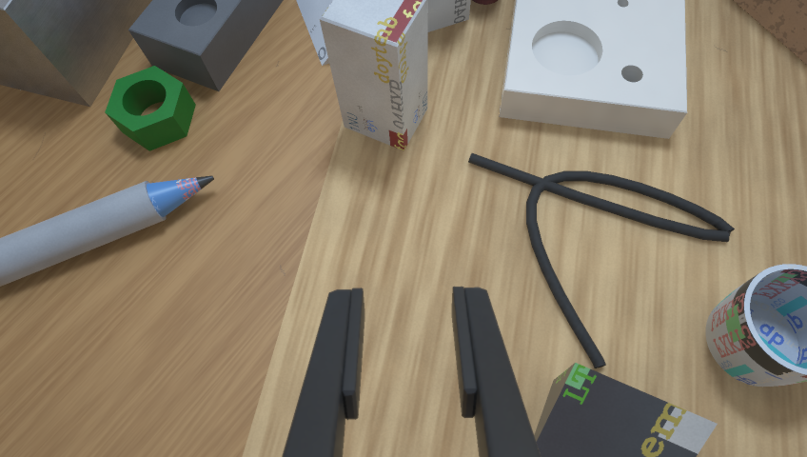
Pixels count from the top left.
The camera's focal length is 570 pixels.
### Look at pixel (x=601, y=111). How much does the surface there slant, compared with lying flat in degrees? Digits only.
90

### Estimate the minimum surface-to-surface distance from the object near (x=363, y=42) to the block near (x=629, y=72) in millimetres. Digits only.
34

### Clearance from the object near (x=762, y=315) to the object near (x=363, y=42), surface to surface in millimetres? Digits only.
144

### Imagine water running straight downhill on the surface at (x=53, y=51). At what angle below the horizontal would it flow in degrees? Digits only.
90

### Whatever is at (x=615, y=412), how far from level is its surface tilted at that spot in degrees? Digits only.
44

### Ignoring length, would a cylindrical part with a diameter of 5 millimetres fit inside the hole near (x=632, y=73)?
Yes.

